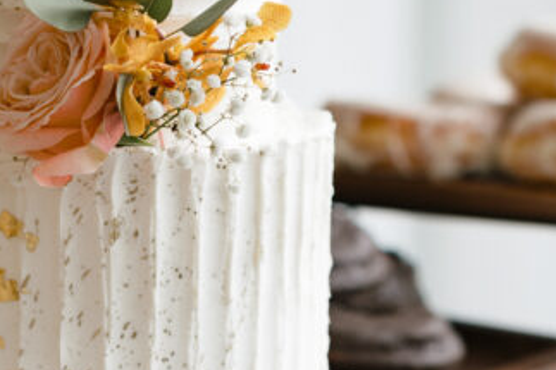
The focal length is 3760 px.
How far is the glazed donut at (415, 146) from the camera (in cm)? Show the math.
Edge pixels: (335, 140), (497, 140)
Actual size ≈ 8.2 cm
Size in the image = 497 − 335 = 162 px
Distance = focal length × actual size ÷ size in the image = 3760 × 8.2 ÷ 162 = 190.3 cm
